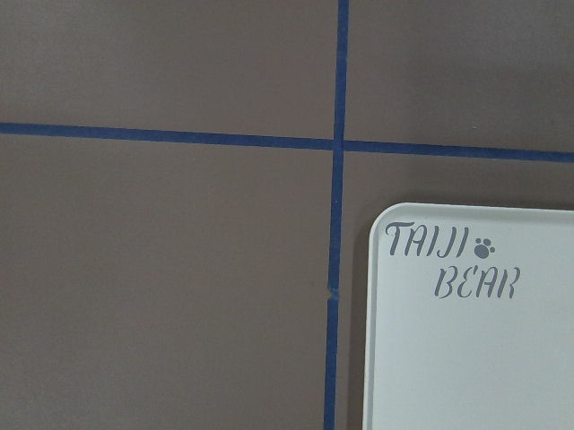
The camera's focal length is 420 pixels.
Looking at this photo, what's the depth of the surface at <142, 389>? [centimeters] 36.6 centimeters.
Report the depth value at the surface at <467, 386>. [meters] 0.380 meters.
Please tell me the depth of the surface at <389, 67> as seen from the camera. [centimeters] 38.7 centimeters.
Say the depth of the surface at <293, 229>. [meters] 0.378 meters.
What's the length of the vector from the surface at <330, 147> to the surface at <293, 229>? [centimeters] 8.3 centimeters.
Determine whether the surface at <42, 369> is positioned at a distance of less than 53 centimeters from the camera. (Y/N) Y.
